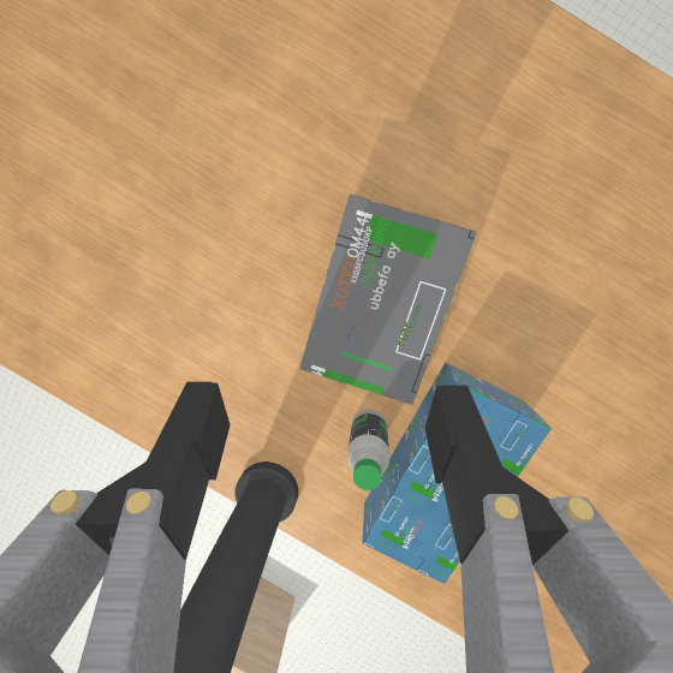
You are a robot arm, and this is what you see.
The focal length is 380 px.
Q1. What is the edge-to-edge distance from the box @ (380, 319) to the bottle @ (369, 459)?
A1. around 4.4 cm

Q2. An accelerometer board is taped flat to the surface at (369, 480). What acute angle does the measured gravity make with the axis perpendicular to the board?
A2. around 0 deg

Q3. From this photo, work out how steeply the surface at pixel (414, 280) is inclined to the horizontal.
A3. around 0 deg

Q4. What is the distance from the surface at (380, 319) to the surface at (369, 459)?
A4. around 15.4 cm

